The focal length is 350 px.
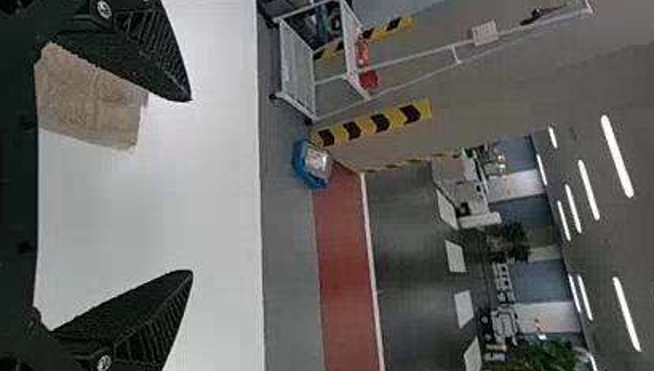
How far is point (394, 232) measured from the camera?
367.4 cm

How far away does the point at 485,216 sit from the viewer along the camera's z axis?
8.348 metres

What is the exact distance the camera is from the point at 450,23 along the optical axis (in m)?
2.043

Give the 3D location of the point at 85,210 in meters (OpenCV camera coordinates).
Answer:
(-0.178, 0.018, 0.254)

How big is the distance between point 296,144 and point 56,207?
1.923m

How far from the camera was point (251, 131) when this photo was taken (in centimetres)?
44.5

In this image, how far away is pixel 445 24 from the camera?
2054mm

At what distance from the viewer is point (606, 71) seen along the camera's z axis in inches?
67.87

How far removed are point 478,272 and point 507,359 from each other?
2.457m

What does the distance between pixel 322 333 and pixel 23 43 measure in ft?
6.945

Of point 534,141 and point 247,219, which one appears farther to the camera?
point 534,141

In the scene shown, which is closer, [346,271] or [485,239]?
[346,271]

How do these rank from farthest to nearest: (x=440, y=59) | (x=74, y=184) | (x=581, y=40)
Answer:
1. (x=440, y=59)
2. (x=581, y=40)
3. (x=74, y=184)

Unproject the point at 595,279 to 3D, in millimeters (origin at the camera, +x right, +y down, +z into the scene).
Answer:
(6298, 2195, 8048)

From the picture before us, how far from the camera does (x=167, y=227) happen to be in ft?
1.015

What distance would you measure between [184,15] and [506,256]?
14.178 m

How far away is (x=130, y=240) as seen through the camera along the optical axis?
27.8 centimetres
